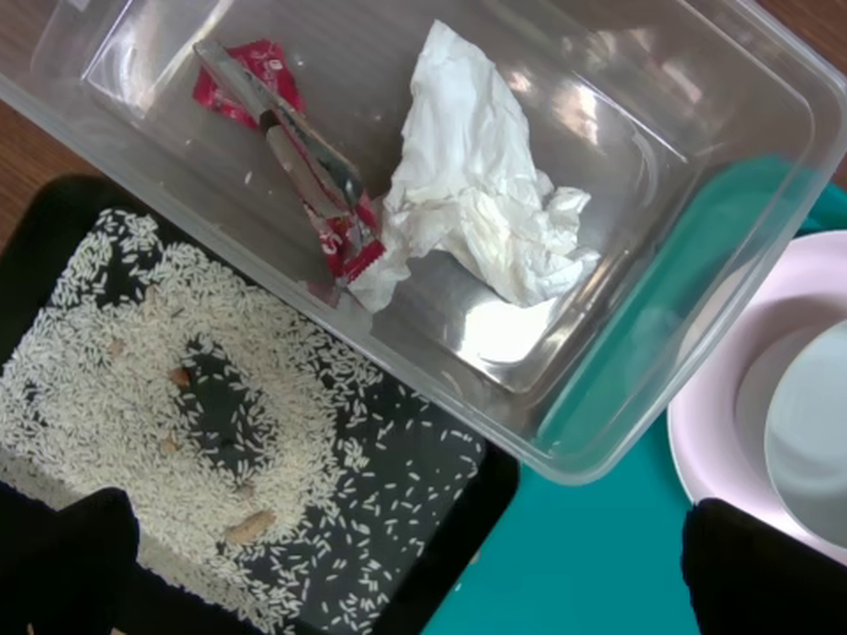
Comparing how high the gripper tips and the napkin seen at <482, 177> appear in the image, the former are lower.
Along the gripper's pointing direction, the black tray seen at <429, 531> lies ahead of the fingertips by 17 centimeters.
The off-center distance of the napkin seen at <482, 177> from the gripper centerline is 3 centimeters to the right.
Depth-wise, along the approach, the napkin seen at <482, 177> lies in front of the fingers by 19 centimeters.
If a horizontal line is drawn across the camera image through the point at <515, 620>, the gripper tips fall above it.
